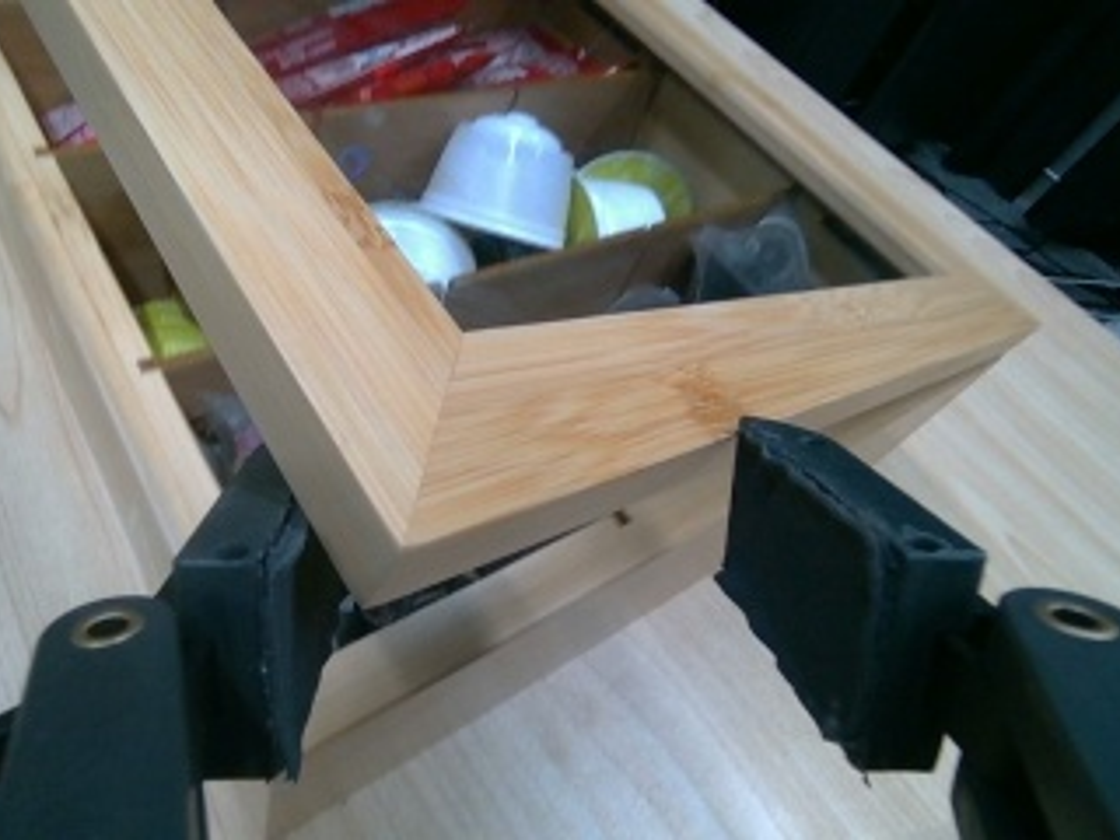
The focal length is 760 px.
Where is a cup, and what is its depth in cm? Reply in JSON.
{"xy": [505, 166], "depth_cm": 22.0}
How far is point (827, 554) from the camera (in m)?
0.078
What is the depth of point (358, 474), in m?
0.075
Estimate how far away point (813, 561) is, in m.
0.080
